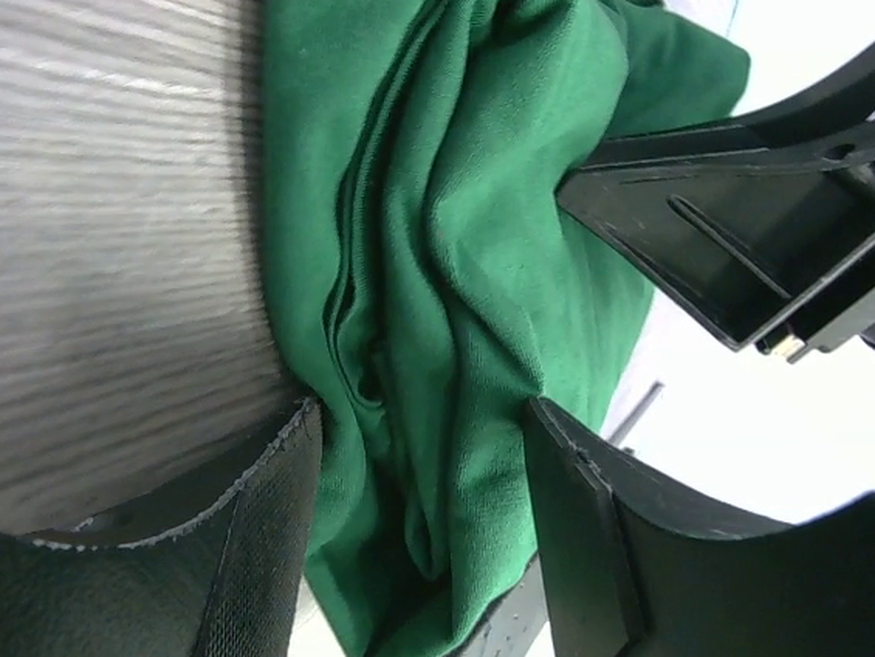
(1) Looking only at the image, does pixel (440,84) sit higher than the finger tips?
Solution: yes
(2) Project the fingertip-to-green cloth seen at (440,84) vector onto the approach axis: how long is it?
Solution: 3.9 centimetres
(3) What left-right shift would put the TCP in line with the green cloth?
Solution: 0.4 centimetres to the right
